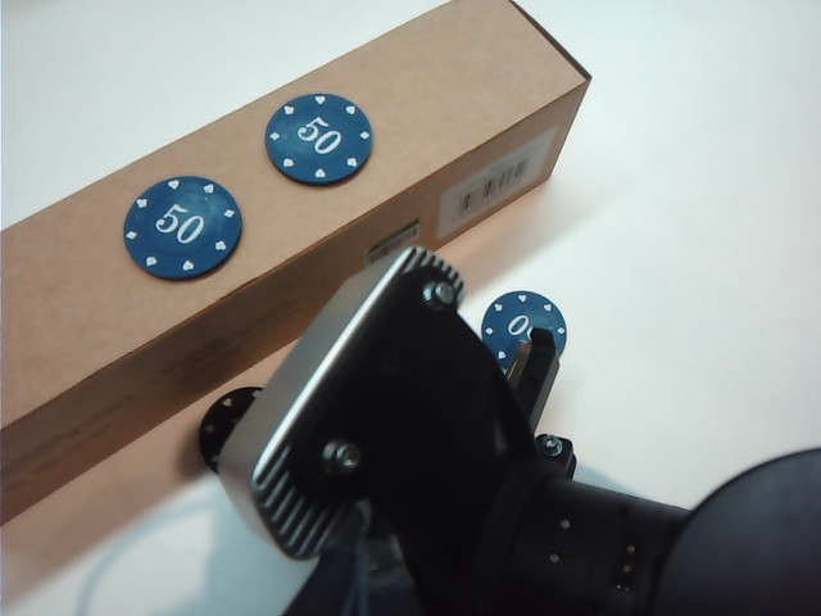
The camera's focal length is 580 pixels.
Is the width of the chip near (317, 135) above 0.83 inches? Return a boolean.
true
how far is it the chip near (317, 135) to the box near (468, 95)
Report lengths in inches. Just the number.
2.4
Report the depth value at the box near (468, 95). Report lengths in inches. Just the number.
8.9
